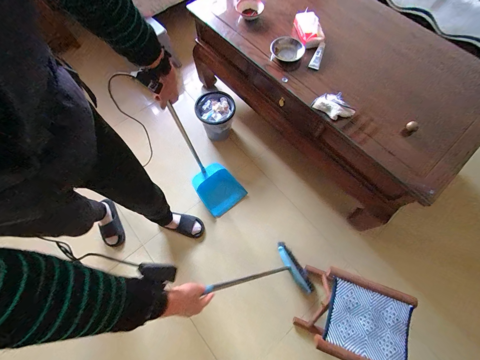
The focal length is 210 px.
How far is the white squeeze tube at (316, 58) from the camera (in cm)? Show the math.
Edges: (323, 41), (312, 69)
True size ≈ 13.5 cm
Size in pixels = √((323 − 312)² + (69 − 41)²) = 30 px
Depth = focal length × true size / size in pixels = 210 × 13.5 / 30 = 94.5 cm
